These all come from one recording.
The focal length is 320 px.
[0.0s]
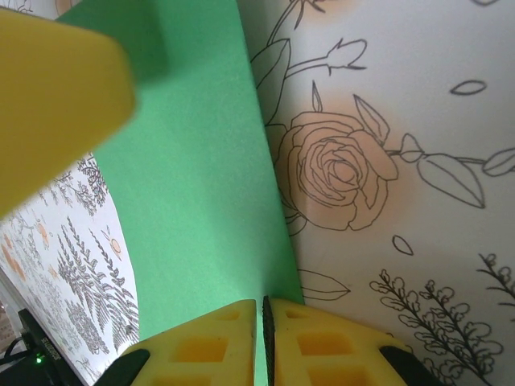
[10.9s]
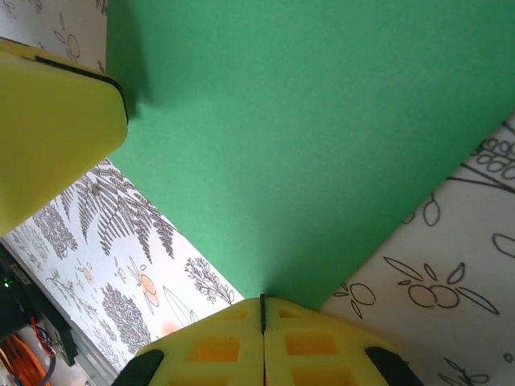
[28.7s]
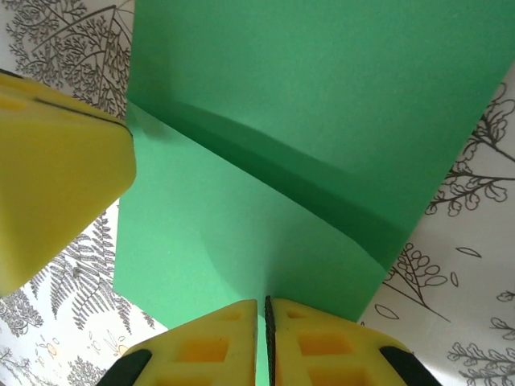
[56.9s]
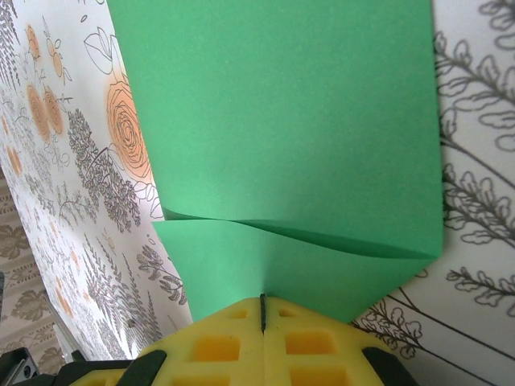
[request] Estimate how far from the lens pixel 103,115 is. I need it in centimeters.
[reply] 14.0 cm
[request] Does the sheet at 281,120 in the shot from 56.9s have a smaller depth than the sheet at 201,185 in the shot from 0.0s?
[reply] yes
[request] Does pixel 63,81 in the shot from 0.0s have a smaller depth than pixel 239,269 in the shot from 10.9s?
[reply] yes
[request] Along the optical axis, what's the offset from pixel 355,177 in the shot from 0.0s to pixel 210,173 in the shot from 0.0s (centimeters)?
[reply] 3.0 cm
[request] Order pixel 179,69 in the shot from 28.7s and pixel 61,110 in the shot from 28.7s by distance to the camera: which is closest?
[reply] pixel 61,110 in the shot from 28.7s
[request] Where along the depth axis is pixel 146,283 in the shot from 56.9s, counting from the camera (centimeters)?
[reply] 16.5 cm
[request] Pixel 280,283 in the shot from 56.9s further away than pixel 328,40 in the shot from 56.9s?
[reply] yes
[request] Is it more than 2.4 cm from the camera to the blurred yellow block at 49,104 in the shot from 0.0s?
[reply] yes
